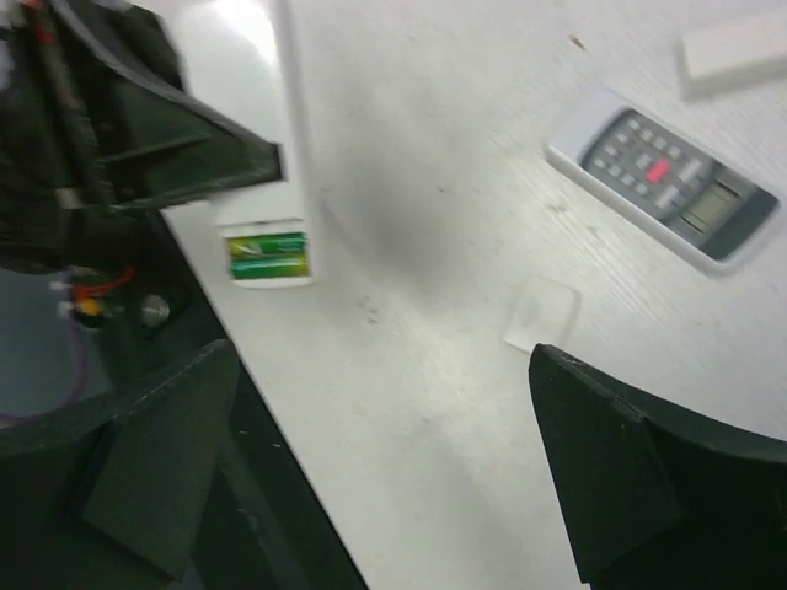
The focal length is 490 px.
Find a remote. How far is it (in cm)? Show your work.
Position in the image: (684, 197)
Edges: (566, 116), (757, 246)
Size in pixels = √((757 − 566)² + (246 − 116)²) = 231 px
Physical size ≈ 13.1 cm
Distance = focal length × physical size / size in pixels = 490 × 13.1 / 231 = 27.8 cm
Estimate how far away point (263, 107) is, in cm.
21.3
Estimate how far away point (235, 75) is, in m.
0.213
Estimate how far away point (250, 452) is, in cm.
39.0
